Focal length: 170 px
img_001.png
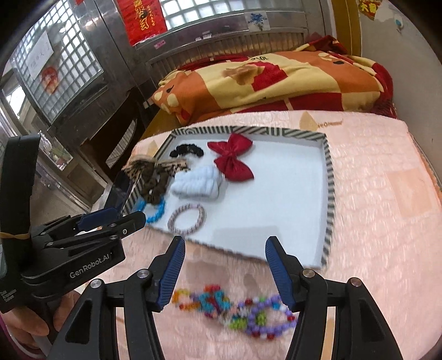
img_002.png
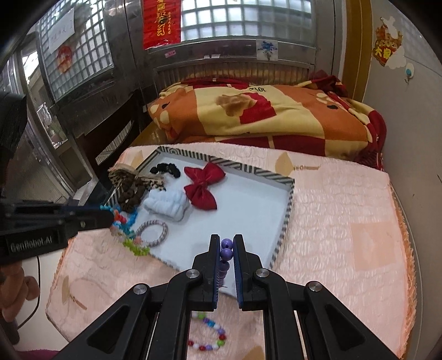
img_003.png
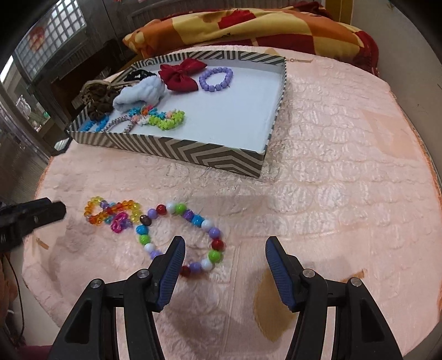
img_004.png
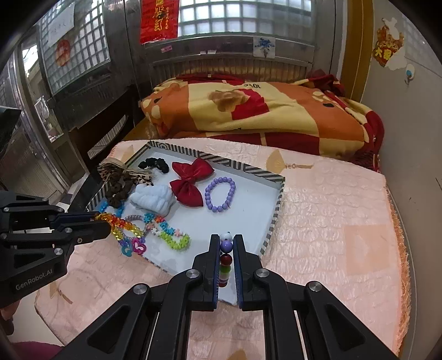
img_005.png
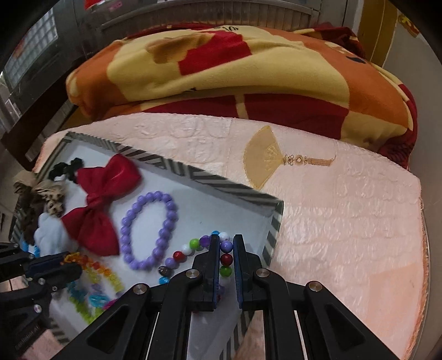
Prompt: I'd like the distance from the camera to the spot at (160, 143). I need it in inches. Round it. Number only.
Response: 7

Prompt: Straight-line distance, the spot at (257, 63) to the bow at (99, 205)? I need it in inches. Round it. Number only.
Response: 9

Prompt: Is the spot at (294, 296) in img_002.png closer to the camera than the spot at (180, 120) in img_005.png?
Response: Yes

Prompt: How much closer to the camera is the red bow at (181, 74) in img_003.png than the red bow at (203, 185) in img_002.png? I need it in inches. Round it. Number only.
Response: 4

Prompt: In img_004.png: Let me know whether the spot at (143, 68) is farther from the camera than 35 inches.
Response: No

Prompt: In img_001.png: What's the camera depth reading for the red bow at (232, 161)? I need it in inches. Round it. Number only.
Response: 11

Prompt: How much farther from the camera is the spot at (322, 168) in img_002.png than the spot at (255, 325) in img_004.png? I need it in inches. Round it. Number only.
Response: 6

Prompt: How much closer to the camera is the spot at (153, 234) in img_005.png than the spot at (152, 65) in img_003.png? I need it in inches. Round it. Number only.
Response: 5

